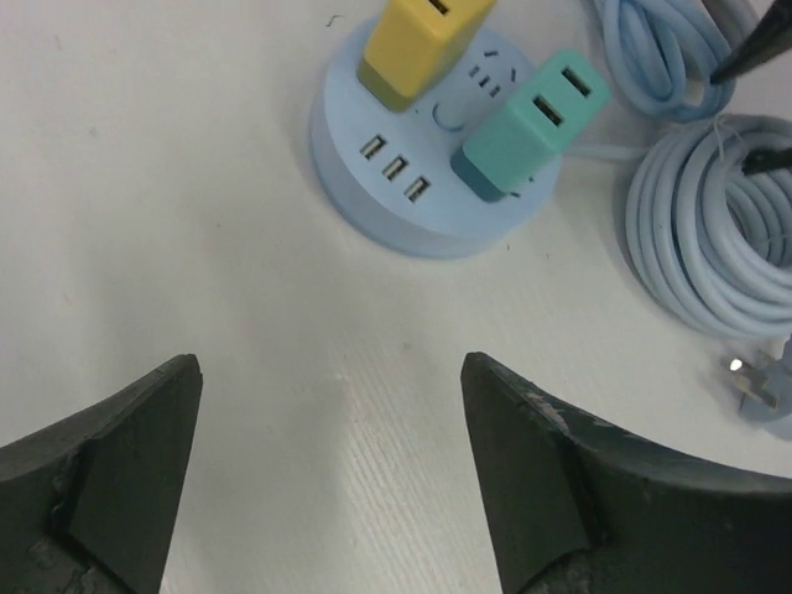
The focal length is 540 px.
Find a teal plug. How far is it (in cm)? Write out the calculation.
Location: (527, 133)
Opposite edges: (506, 102), (558, 155)
Size in pixels = √((558 − 506)² + (155 − 102)²) = 74 px
Physical size ≈ 2.6 cm
Distance from the camera = focal length × physical size / size in pixels = 540 × 2.6 / 74 = 19.0 cm
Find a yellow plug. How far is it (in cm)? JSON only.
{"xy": [426, 30], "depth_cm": 18.4}
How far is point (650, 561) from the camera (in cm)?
6.2
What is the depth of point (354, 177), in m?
0.211
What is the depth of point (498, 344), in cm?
23.4
